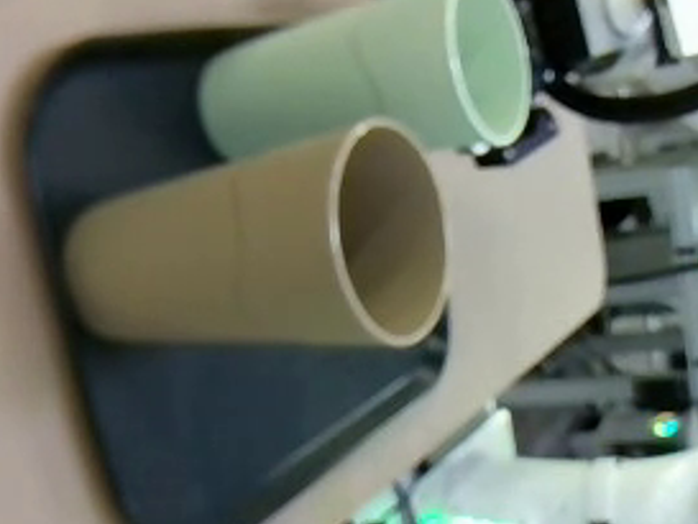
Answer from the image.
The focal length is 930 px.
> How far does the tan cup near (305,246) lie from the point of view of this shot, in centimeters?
31.5 centimeters.
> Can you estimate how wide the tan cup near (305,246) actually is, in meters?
0.071 meters.
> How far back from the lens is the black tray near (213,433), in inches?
18.9 inches.
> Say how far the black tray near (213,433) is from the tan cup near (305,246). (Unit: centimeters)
19.7 centimeters.
